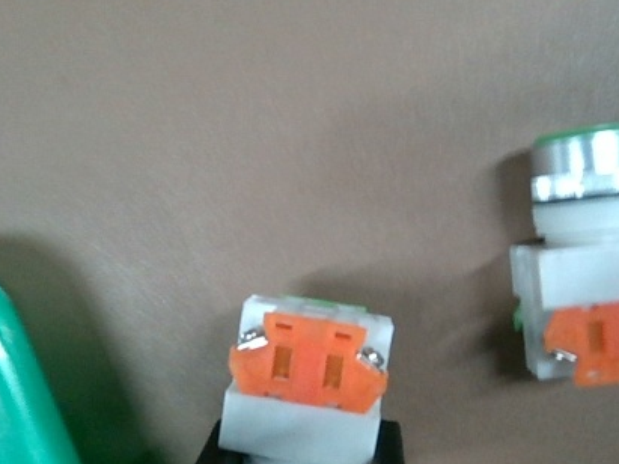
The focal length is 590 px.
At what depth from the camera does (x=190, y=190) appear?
0.172m

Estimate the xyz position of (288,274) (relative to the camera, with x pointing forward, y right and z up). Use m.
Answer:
(0.170, -0.006, -0.013)

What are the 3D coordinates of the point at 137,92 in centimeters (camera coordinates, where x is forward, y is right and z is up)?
(17.2, -4.9, 4.0)

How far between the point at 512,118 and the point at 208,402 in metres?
0.120

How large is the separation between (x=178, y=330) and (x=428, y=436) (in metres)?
0.080

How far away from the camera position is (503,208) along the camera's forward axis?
16.3 cm

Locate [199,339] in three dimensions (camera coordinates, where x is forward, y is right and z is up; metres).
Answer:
(0.172, -0.032, -0.032)

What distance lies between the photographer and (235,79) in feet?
0.555

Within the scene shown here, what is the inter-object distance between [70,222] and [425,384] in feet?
0.375

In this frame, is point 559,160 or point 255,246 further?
point 255,246

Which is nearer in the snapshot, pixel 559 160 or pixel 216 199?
pixel 559 160

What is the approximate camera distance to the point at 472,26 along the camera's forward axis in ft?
0.532

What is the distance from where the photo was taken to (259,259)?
0.559 feet

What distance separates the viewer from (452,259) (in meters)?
0.165

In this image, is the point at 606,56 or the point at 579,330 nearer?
the point at 579,330

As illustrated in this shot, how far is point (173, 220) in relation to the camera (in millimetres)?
172

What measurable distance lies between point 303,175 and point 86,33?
0.074 m

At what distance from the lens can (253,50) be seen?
0.552 ft

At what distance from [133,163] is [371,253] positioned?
7.4cm

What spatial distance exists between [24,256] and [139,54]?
2.69 inches

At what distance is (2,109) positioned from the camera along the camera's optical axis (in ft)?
0.578
